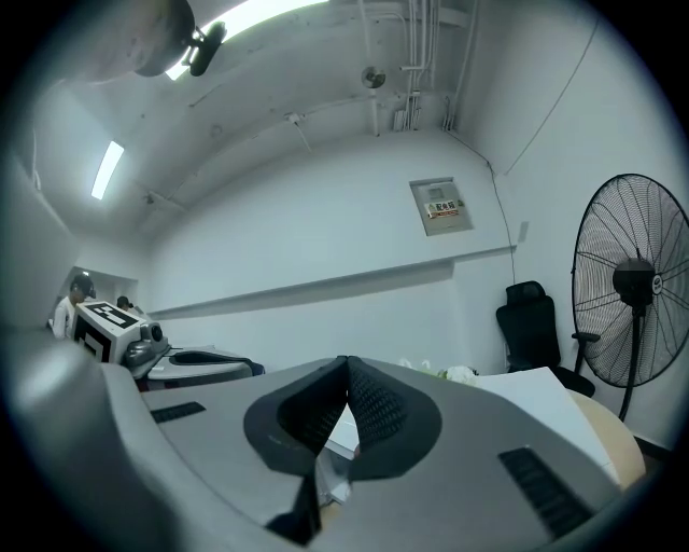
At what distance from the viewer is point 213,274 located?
150.1 centimetres

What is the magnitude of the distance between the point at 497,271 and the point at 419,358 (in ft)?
3.241

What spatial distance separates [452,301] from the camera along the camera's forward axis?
118.8cm

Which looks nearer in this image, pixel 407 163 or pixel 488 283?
pixel 488 283

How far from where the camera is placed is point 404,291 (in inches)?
49.90

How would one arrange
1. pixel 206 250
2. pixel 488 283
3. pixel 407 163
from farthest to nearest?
1. pixel 206 250
2. pixel 407 163
3. pixel 488 283

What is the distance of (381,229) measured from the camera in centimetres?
126.7

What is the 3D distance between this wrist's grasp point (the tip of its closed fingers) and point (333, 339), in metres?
1.268

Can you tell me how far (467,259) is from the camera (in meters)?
1.149

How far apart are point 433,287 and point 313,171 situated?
62.62 inches

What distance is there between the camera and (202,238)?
5.409 ft

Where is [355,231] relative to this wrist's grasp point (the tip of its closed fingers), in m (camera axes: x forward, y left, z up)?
(1.194, -0.077, 0.420)

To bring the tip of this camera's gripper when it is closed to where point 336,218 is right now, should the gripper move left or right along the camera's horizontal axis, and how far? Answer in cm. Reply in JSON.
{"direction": "left", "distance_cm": 8.6}

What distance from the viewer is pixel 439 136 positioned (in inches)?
52.88

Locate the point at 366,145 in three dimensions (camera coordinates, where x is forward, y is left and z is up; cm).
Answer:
(146.1, -20.7, 140.5)

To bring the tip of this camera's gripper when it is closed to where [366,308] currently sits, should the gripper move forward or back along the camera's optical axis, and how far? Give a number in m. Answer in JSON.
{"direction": "forward", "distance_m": 1.183}

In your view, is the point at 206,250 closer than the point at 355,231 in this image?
No

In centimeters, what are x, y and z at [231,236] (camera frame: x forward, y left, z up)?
(154.0, 126.2, 43.2)

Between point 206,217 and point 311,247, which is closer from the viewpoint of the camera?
point 311,247

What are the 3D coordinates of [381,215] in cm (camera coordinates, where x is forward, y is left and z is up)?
(128.8, -28.6, 50.7)

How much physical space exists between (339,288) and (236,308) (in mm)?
1109

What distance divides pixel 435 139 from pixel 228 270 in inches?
103.51

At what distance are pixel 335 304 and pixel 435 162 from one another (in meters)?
1.671

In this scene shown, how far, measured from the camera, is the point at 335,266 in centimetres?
127.6

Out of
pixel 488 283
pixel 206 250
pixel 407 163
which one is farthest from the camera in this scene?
pixel 206 250

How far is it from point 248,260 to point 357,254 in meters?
1.065

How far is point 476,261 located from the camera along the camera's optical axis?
1133 mm
